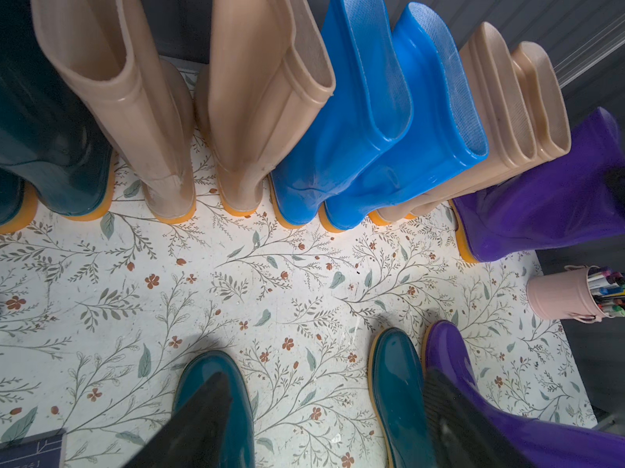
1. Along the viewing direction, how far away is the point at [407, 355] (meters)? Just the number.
0.382
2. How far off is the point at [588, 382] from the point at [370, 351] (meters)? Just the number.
0.607
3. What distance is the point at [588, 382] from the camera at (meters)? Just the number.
0.589
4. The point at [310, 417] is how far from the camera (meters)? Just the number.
0.361
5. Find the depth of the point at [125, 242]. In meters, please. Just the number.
0.350
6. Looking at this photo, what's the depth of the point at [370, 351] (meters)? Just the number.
0.415
